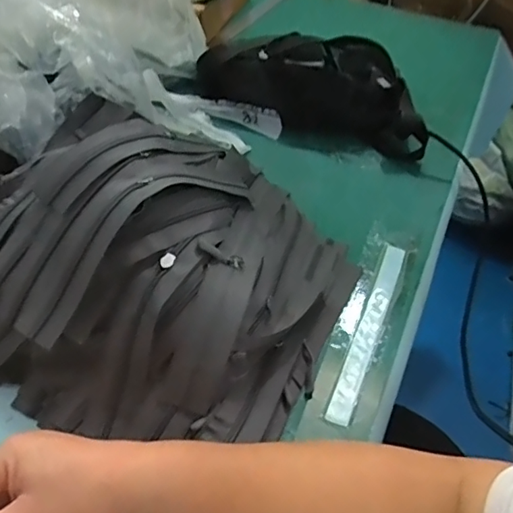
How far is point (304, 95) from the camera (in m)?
0.668
